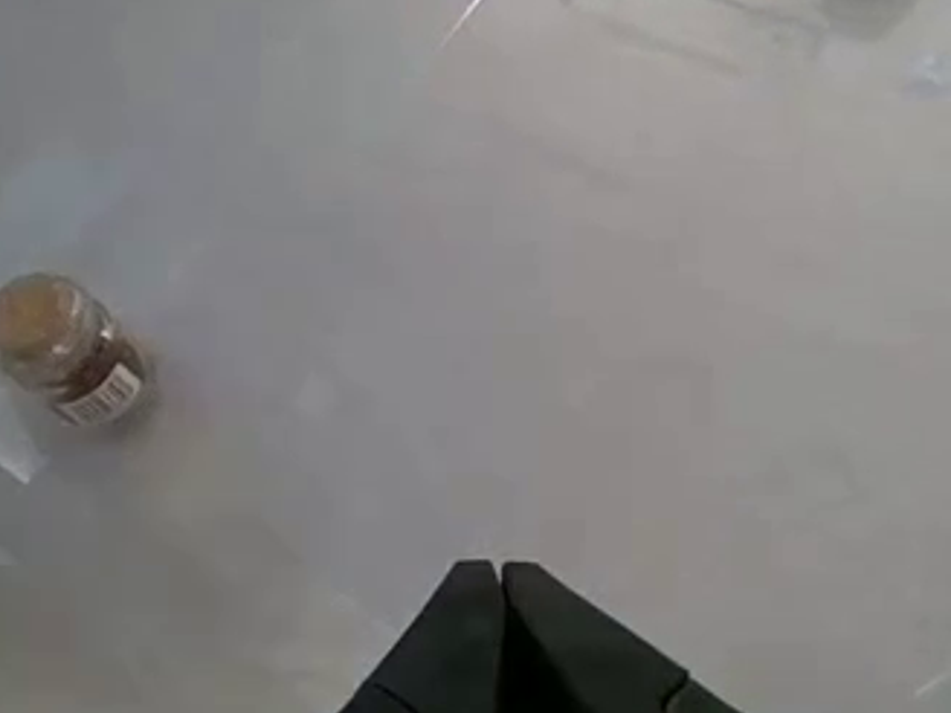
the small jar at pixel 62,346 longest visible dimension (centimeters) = 5.9
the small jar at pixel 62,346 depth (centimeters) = 31.6
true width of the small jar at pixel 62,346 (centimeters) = 3.9
